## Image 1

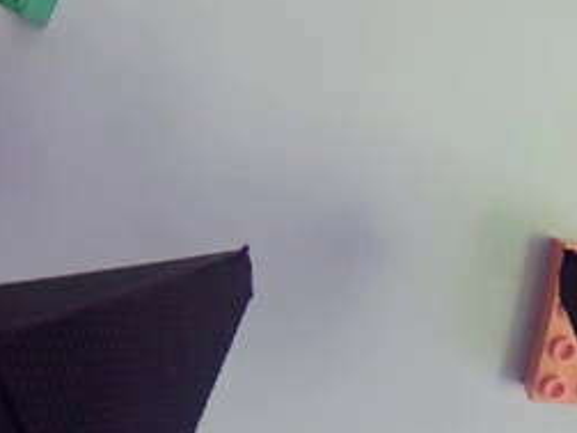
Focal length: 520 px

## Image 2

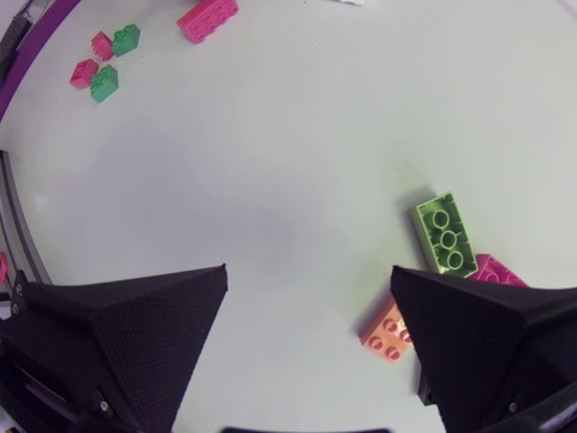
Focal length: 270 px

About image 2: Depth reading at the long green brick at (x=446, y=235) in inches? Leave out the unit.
6.8

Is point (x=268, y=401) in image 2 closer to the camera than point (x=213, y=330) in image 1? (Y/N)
N

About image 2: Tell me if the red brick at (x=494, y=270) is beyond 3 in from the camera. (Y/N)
Y

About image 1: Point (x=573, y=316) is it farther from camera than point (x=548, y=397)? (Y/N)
N

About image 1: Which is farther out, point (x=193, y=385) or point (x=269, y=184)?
point (x=269, y=184)

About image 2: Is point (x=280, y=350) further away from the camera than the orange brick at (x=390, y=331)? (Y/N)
Y

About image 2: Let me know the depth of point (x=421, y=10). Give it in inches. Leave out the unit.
8.2

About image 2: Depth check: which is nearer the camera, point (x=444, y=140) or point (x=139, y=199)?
point (x=444, y=140)

